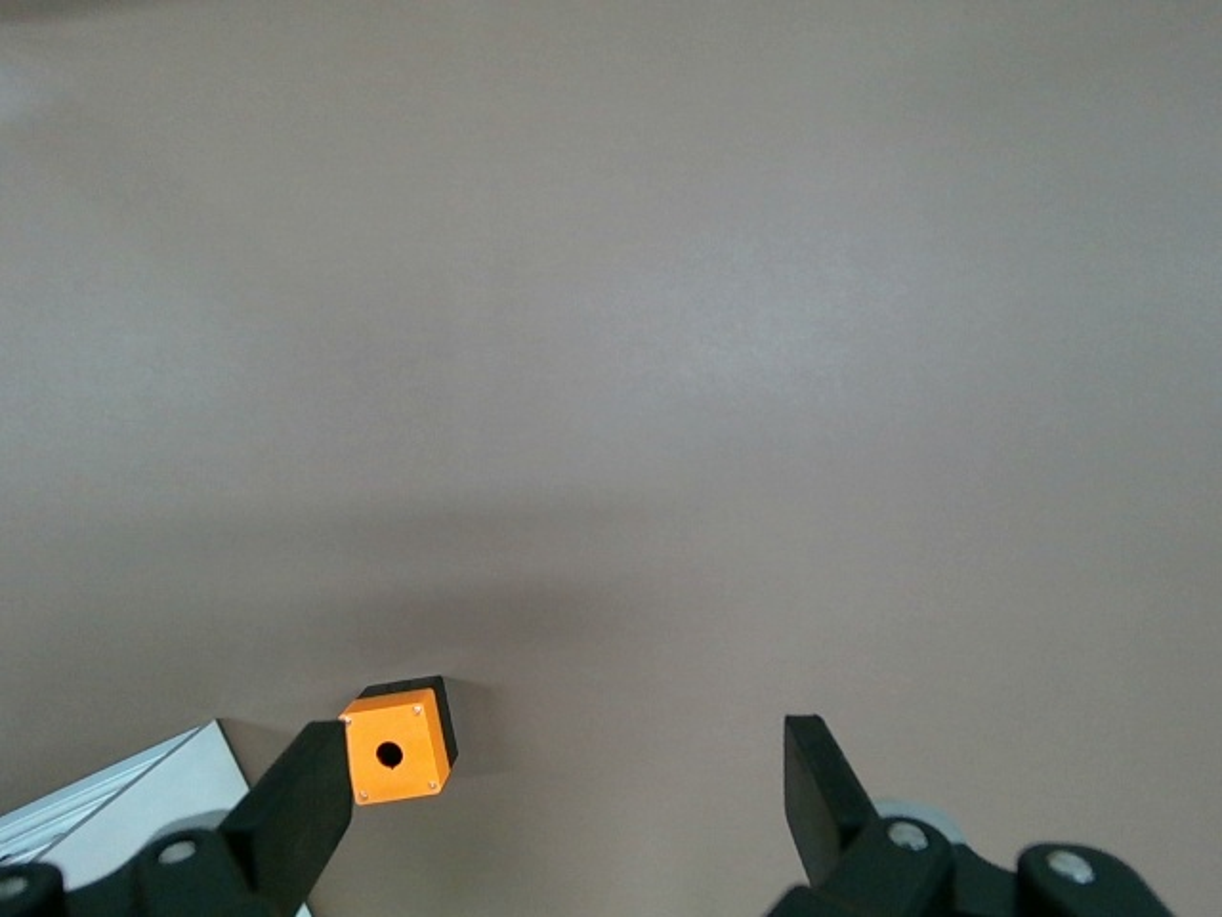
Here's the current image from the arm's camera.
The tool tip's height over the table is 47.3 cm.
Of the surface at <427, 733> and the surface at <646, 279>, the surface at <427, 733> is higher.
